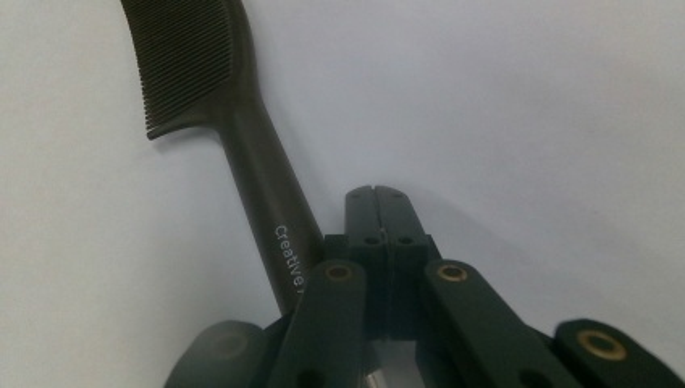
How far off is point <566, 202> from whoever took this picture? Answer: 4.3in.
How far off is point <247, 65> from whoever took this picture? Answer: 5.2in.
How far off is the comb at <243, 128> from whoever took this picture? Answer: 4.8in.
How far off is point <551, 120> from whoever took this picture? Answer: 4.7in.
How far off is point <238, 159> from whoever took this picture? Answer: 4.4in.
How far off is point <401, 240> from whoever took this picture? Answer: 3.1in.
